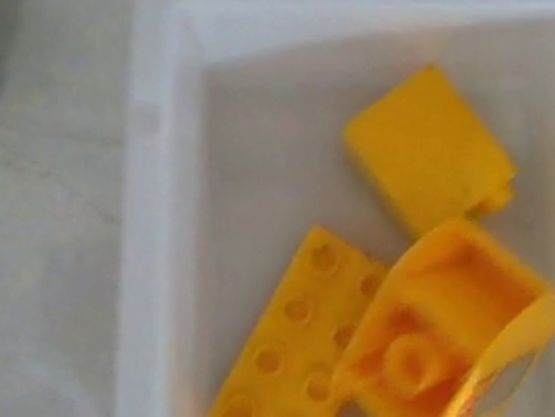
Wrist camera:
Along the camera's viewing axis, how much farther is pixel (60, 81) than the bin located at (153, 228) (centimetres)? Return JSON.
Answer: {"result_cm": 8.2}
i need the depth for pixel (98, 393)
Report lengths in centimetres. Return JSON.
Answer: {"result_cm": 25.0}
Need depth of pixel (535, 38) from the camera. Report lengths in centimetres. Return JSON.
Answer: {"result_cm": 20.0}
quick check: pixel (56, 137) or pixel (496, 182) closer to cam? Return JSON.
Answer: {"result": "pixel (496, 182)"}
How far do you reckon the bin located at (153, 228) is from pixel (496, 182) (centimetres)? Return JSON.
Answer: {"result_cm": 9.8}
